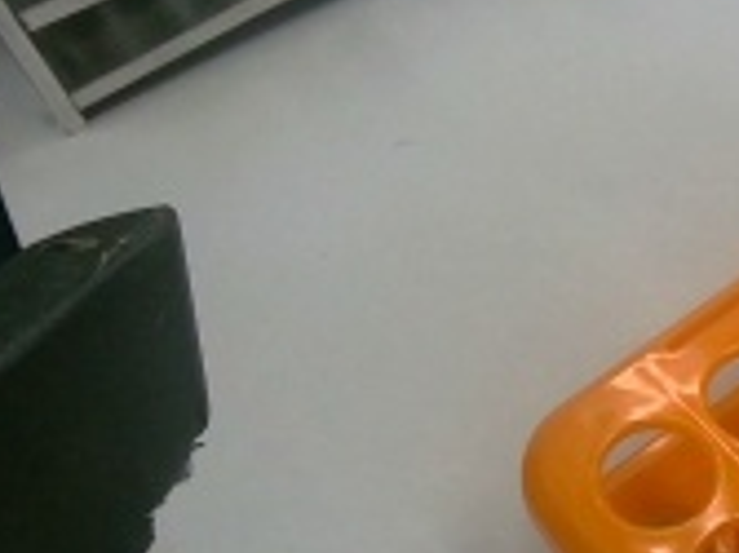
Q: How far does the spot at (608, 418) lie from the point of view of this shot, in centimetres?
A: It's 15.4 centimetres away.
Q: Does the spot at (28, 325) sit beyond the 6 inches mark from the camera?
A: Nope.
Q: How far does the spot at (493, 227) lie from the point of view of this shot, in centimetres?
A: Roughly 25.5 centimetres from the viewpoint.
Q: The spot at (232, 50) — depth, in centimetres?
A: The spot at (232, 50) sits about 33.9 centimetres away.
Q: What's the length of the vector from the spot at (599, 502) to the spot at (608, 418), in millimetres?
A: Around 15 millimetres.
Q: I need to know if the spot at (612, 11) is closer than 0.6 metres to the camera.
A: Yep.
